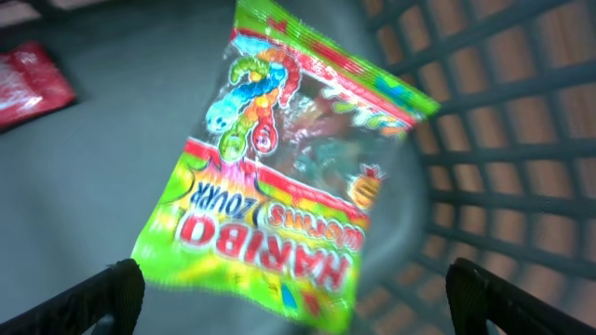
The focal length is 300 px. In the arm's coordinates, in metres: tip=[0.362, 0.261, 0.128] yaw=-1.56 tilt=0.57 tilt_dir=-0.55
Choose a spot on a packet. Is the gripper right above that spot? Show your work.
Packet: at (253, 233)
Spot straight below the gripper: (249, 228)
Offset right in the picture ≈ 0.002 m
Offset up in the picture ≈ -0.003 m
Picture right, in the arm's axes = (cos(yaw), sin(yaw)) = (cos(-1.56), sin(-1.56)) = (0.011, -1.000)
Picture up, in the arm's axes = (-sin(yaw), cos(yaw)) = (1.000, 0.011)
Move = offset right * picture right + offset up * picture up = 0.002 * (0.011, -1.000) + (-0.003) * (1.000, 0.011) = (-0.003, -0.002) m
Goal = tip + move = (0.362, 0.261) + (-0.003, -0.002) = (0.359, 0.259) m
Length of the move = sqrt((-0.003)^2 + (-0.002)^2) = 0.004 m
Lined up (within 0.02 m)? 0.004 < 0.02, so yes
